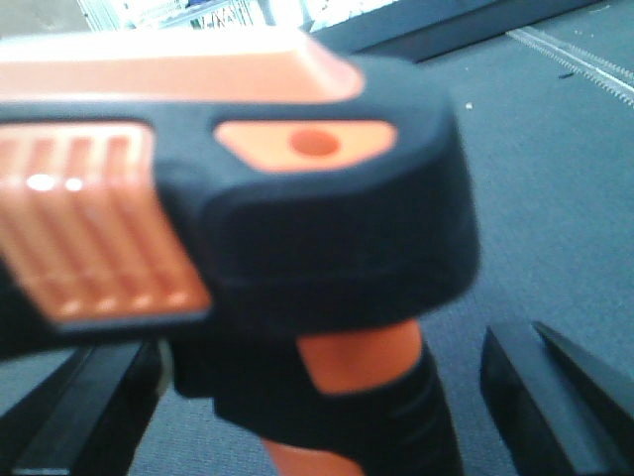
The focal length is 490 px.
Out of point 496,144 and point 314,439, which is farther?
point 496,144

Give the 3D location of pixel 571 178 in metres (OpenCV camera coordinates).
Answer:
(0.169, -0.030, 0.327)

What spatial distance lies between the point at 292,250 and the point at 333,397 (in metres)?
0.035

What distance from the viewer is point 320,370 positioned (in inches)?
2.75

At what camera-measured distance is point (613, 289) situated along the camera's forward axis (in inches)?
9.30

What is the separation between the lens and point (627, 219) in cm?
27.3

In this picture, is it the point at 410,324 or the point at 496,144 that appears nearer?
the point at 410,324

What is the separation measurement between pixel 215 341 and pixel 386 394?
27 millimetres

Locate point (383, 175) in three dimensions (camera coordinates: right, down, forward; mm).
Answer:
(7, -5, 48)

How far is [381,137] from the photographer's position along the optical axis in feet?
0.168

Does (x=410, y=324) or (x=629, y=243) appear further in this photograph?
(x=629, y=243)

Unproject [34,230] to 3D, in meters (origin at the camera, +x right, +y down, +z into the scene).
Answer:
(-0.028, 0.001, 0.048)

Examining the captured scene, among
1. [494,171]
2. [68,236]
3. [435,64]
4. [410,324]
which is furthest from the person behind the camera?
[435,64]

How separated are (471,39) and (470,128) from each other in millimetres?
283

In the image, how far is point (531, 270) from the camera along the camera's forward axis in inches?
10.56

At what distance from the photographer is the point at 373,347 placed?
0.067m

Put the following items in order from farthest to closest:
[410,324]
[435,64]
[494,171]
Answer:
[435,64]
[494,171]
[410,324]

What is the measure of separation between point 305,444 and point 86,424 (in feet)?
0.112

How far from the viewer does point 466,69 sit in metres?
0.606

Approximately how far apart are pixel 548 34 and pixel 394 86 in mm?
636

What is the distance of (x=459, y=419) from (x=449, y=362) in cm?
3.2

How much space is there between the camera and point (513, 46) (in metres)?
0.615

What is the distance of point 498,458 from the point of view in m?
0.184
